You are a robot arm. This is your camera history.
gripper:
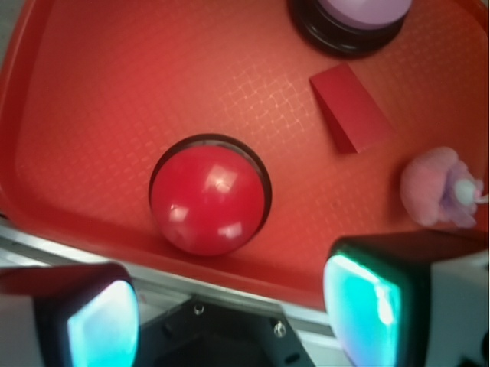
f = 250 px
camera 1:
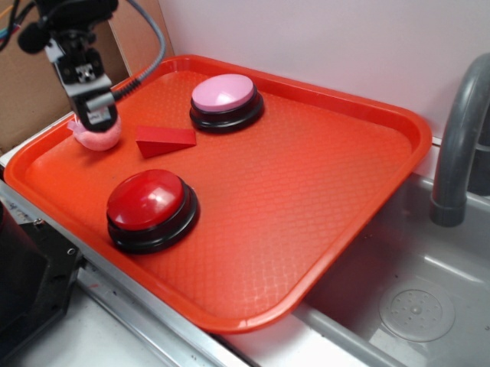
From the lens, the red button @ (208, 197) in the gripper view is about 14.6 centimeters away.
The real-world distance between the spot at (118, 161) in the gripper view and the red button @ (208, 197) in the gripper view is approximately 7.9 centimeters.
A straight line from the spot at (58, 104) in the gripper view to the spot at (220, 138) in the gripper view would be 12.2 centimeters long.
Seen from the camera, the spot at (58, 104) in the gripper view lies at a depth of 17.4 centimeters.
